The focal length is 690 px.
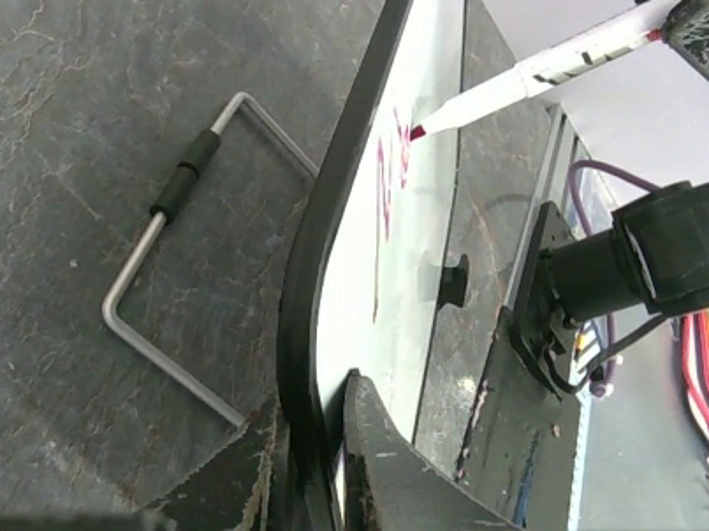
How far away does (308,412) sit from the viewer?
11.0 cm

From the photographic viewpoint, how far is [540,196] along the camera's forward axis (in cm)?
64.5

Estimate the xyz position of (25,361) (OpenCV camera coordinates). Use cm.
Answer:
(-10.3, 3.0, 21.1)

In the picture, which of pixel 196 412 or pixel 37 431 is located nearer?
pixel 37 431

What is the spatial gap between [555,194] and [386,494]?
24.94 inches

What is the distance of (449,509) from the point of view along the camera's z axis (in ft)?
0.254

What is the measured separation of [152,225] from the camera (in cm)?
26.7

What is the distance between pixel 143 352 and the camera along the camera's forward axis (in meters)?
0.245

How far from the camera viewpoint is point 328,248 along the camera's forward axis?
0.113 meters

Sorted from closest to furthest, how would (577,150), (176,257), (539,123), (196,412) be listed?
(196,412) → (176,257) → (539,123) → (577,150)

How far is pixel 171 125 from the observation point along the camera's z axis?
29.9 cm

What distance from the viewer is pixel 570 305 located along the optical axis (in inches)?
21.27

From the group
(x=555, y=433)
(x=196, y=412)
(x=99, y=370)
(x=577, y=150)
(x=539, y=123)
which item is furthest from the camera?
(x=577, y=150)

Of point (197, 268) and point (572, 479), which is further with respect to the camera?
point (572, 479)

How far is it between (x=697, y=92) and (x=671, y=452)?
14.97 inches

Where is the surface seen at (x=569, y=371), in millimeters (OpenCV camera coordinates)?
(163, 81, 526)

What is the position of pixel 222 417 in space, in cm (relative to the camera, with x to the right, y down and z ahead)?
(-5.1, 5.9, 26.4)

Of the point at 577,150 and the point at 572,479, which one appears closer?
the point at 572,479

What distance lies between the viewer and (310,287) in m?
0.109

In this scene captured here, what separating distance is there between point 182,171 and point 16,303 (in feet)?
0.315

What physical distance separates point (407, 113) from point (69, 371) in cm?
13.6

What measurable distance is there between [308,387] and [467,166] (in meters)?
0.447
